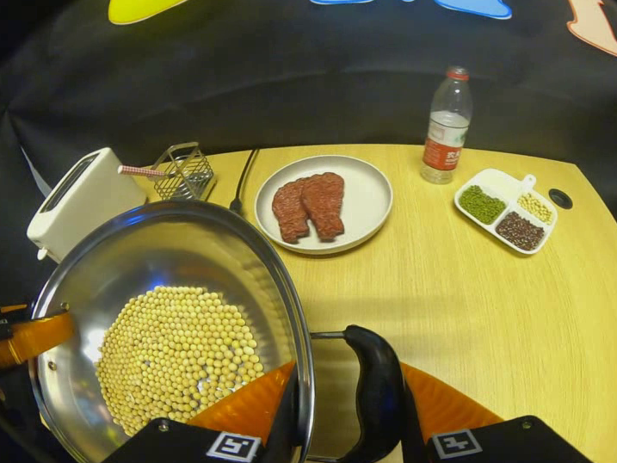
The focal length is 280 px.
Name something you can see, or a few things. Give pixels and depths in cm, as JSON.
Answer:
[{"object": "plate", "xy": [364, 195], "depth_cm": 42.4}, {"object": "bottle", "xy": [446, 126], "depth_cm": 34.2}, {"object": "wooden desk", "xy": [493, 316], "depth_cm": 26.2}]

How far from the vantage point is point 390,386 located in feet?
0.313

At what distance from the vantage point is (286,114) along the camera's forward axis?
0.500 m

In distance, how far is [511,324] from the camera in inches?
9.72

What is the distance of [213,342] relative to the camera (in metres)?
0.185

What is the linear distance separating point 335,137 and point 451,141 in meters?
0.247

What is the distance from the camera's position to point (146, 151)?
55.5cm

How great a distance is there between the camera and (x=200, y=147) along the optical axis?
0.568 meters

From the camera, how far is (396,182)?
1.463 feet

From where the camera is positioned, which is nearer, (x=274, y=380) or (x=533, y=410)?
(x=274, y=380)

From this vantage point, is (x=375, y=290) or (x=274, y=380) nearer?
(x=274, y=380)

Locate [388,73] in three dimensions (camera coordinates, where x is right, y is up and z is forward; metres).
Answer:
(0.130, 0.323, 0.402)

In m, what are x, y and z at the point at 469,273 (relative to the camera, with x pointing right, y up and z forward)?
(0.207, -0.058, 0.309)

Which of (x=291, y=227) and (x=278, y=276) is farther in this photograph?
(x=291, y=227)

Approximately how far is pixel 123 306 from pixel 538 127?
0.752 meters

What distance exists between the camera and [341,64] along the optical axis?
40.2cm

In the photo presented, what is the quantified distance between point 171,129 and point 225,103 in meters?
0.143

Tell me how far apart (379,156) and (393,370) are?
47.4 centimetres
